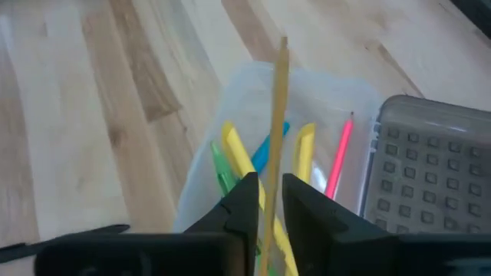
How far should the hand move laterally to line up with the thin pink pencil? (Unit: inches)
3 in right
